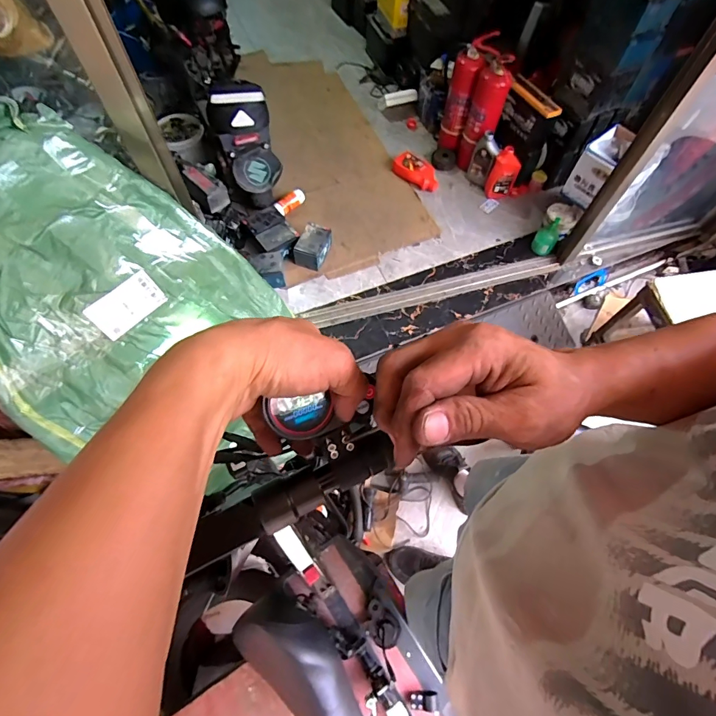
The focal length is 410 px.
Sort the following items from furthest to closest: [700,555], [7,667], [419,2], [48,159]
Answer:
[419,2], [48,159], [700,555], [7,667]

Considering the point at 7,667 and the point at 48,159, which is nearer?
the point at 7,667

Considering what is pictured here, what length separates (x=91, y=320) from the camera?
29.65 inches

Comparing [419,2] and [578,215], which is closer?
[578,215]

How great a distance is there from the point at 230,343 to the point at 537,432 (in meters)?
0.175

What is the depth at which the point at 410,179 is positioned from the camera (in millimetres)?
1813

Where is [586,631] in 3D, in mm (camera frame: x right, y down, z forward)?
(124, 148, 221)

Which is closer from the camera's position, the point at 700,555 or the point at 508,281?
the point at 700,555

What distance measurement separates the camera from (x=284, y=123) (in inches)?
76.09

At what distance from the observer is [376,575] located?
84.4cm

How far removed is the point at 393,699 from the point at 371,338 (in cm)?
102.9

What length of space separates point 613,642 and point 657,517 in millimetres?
82

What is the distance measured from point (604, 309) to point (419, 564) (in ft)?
4.094

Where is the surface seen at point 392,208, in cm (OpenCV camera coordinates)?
(15.1, -65.5, 179.1)

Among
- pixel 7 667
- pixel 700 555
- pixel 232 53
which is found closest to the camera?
pixel 7 667

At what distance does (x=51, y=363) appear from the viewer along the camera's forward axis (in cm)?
74.3

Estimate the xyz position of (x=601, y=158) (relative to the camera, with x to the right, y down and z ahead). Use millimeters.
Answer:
(851, -696, 1426)

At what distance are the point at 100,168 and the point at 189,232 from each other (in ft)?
0.564

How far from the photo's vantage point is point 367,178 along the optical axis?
1.845 meters

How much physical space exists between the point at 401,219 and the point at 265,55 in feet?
4.433

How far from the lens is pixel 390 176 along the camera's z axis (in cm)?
186.6

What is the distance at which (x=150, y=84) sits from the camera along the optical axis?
1.910 m

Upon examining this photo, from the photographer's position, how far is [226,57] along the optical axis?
2.106m
